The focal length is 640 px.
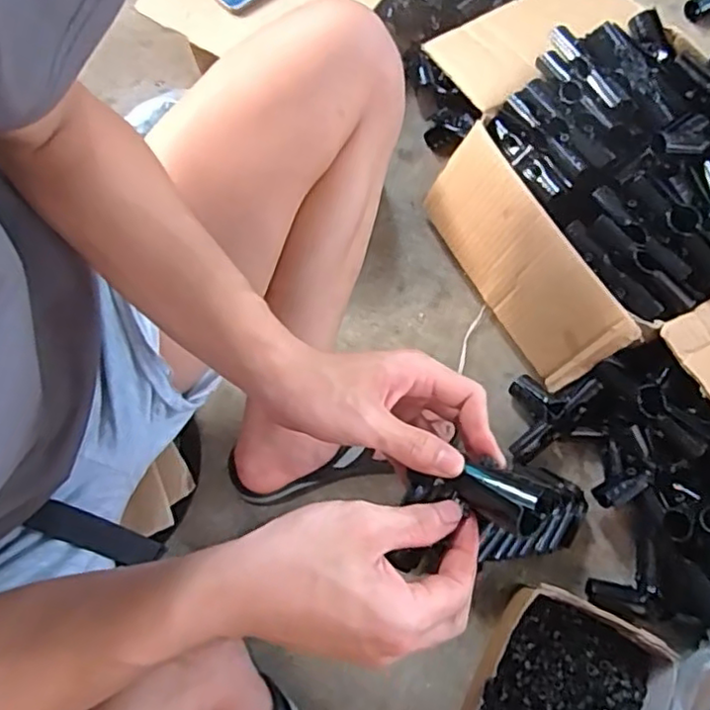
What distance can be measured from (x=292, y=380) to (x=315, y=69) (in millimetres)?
265

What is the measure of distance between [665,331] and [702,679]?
31.7 centimetres

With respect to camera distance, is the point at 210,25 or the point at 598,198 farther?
the point at 210,25

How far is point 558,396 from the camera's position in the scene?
0.699 meters

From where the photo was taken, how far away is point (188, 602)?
1.021 ft

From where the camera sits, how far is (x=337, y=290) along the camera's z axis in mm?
607

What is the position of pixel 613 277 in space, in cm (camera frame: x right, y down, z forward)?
(27.3, -8.3, 65.1)

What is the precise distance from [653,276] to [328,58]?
392 mm

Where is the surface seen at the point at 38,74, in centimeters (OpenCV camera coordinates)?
(-15.5, -13.8, 31.5)

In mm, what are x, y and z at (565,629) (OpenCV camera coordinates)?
(209, 269, 635)

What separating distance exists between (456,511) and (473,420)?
0.055 m

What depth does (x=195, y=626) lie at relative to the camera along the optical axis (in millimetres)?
314

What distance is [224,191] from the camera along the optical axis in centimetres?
52.1

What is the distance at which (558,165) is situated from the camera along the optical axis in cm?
67.8

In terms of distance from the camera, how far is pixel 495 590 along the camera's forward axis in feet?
2.269

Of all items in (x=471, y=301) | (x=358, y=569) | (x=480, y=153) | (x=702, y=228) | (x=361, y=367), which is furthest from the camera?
(x=471, y=301)

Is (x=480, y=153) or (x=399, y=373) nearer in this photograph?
(x=399, y=373)

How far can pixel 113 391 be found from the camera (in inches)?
20.03

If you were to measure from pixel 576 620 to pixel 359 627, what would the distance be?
419 mm

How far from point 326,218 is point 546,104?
0.308 metres

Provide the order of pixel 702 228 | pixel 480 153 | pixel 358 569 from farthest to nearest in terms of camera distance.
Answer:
pixel 480 153 → pixel 702 228 → pixel 358 569

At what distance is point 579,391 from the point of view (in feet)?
2.260
